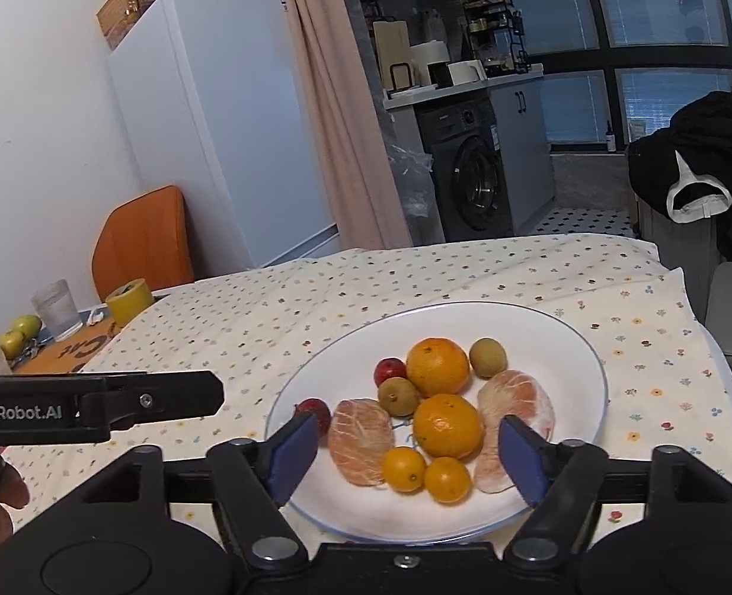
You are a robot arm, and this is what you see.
<question>whats closer to the camera the point at <76, 108> or the point at <601, 163></question>
<answer>Going with the point at <76, 108>.</answer>
<question>Give me the range from the camera to the point at <105, 32>. Give it in m.</question>
<answer>1.15 m or so.</answer>
<question>Estimate depth: the point at <310, 300>. Give it in m.</question>
<answer>The point at <310, 300> sits about 0.52 m away.</answer>
<question>camera to the point at <90, 209> distance pls
Give it in m.</question>
<answer>Looks like 1.29 m.</answer>
<question>Quick one: depth of the point at <440, 179>, in m?</question>
<answer>1.72 m.</answer>
<question>How far away from the viewer does the point at <83, 163> sit, in m?</question>
<answer>About 1.24 m.</answer>
